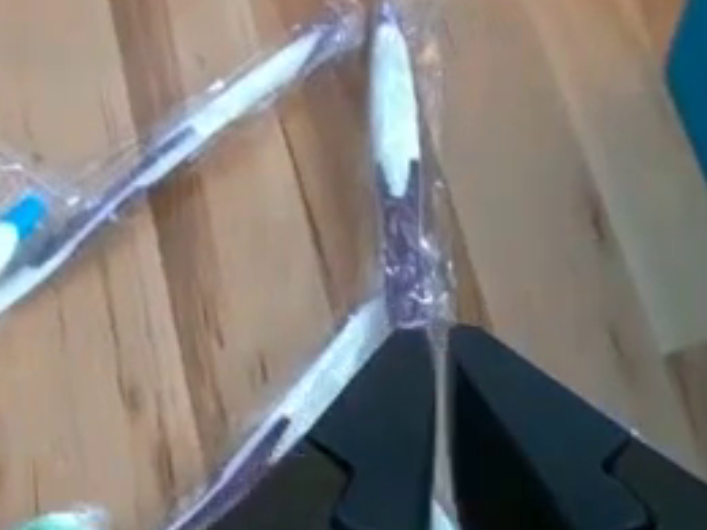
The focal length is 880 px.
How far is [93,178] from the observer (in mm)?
263

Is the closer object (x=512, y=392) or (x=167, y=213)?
(x=512, y=392)

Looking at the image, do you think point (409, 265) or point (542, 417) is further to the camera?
point (409, 265)

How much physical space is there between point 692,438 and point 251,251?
0.438 feet

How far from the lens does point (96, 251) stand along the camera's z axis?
25.8cm

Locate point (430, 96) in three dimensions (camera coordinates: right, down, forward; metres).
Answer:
(0.024, -0.053, 0.272)

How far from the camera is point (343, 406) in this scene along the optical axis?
0.081m

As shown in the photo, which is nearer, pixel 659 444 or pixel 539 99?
pixel 659 444

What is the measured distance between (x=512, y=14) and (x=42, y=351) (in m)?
0.176

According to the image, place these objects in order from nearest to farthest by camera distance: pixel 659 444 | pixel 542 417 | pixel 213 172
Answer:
1. pixel 542 417
2. pixel 659 444
3. pixel 213 172

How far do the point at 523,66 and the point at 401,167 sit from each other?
5.7cm

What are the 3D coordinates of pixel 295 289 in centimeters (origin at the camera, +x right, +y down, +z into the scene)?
(-1.7, 0.7, 25.4)

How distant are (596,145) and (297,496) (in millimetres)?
223

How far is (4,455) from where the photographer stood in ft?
0.793

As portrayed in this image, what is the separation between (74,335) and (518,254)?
0.129 metres

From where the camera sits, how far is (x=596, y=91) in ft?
0.893

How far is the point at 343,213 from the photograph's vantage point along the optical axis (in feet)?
0.857

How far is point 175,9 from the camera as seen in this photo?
280mm

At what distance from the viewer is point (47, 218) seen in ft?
0.832

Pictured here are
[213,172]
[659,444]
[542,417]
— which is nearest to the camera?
[542,417]

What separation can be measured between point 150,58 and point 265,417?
118 mm

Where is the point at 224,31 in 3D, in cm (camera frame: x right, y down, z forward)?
(-4.1, -7.5, 27.8)

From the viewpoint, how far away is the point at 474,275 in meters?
0.256
